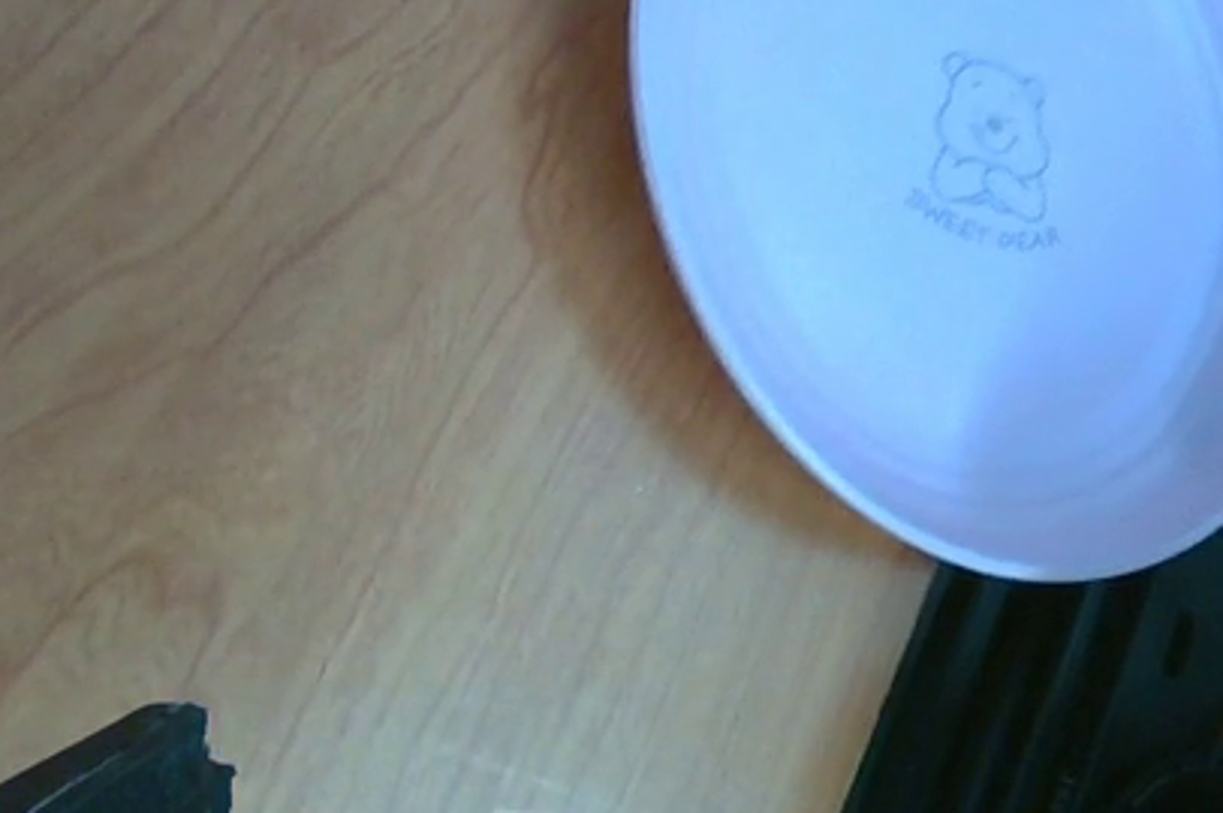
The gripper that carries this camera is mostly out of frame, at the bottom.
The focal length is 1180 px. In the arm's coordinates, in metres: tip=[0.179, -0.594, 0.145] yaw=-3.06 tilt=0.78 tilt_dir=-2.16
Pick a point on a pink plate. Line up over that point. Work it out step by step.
Pink plate: at (995, 130)
Where the gripper would land: (394, 651)
Error right in the image: about 0.131 m
Error up in the image: about 0.113 m
Image right, in the arm's axes = (cos(yaw), sin(yaw)) = (cos(-3.06), sin(-3.06)) = (-0.997, -0.082)
Image up, in the arm's axes = (-sin(yaw), cos(yaw)) = (0.082, -0.997)
Move = error right * image right + error up * image up = 0.131 * (-0.997, -0.082) + 0.113 * (0.082, -0.997) = (-0.121, -0.123) m
Goal = tip + move = (0.179, -0.594) + (-0.121, -0.123) = (0.058, -0.717) m
Length of the move = sqrt((-0.121)^2 + (-0.123)^2) = 0.173 m
Lined up before moving (within 0.02 m)? 0.173 >= 0.02, so no
